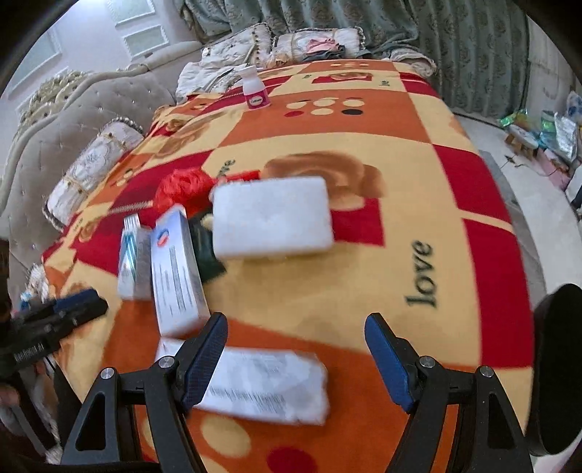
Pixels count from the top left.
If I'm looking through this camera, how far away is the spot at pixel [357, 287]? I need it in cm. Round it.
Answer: about 16 cm
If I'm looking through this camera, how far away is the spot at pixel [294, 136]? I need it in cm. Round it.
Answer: about 29 cm
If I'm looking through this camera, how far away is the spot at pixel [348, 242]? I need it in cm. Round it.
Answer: about 18 cm
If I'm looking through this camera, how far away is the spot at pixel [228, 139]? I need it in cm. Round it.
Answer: about 34 cm
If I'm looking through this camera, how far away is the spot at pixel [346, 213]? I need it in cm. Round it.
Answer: about 20 cm
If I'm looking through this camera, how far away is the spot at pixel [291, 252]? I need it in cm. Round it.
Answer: about 16 cm
